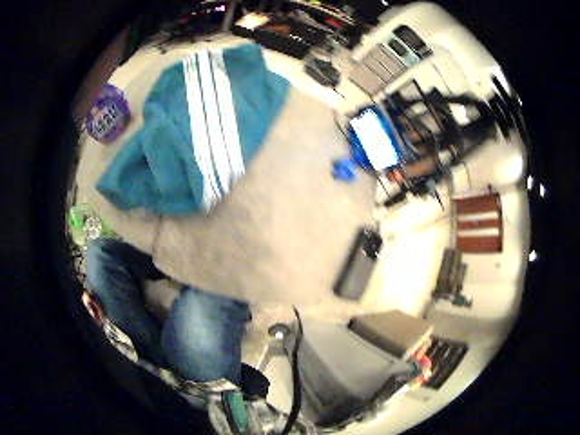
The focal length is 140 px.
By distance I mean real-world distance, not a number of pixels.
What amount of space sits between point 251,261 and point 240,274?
2.7cm

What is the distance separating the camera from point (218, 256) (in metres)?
0.185

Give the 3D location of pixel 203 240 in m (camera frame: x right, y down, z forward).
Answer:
(-0.141, 0.048, 0.187)

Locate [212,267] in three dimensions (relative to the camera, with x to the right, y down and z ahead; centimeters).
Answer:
(-12.5, 8.9, 18.1)

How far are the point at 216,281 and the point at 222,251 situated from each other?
0.051 meters

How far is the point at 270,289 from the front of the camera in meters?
0.189

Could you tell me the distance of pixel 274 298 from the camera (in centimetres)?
18.8

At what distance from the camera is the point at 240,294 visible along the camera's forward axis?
0.181 meters

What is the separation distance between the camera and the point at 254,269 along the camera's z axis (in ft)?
0.623

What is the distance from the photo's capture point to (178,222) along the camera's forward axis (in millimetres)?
181

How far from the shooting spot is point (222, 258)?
0.185 m

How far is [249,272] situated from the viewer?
0.617 ft

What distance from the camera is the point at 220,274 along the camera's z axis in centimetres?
18.1

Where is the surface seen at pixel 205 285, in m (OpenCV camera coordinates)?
(-0.141, 0.121, 0.175)
